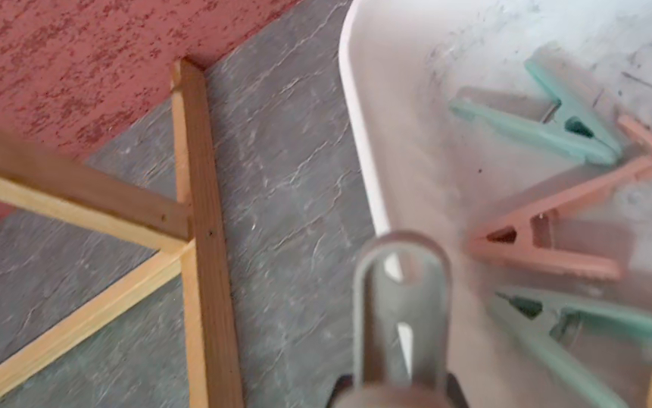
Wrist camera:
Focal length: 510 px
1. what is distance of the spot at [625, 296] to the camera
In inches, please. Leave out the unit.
7.1
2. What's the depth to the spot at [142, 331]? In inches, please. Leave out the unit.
13.6
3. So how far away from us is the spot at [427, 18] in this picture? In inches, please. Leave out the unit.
9.2
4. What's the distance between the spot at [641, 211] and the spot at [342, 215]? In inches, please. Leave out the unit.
5.7
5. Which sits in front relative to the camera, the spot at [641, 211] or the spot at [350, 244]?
spot at [641, 211]
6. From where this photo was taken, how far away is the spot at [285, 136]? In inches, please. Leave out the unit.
12.8
